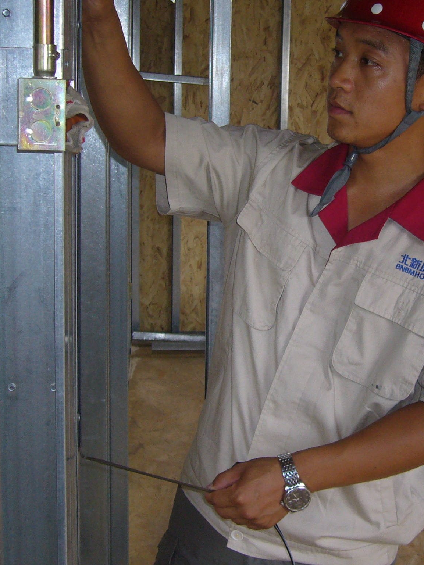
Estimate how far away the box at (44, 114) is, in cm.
104.6
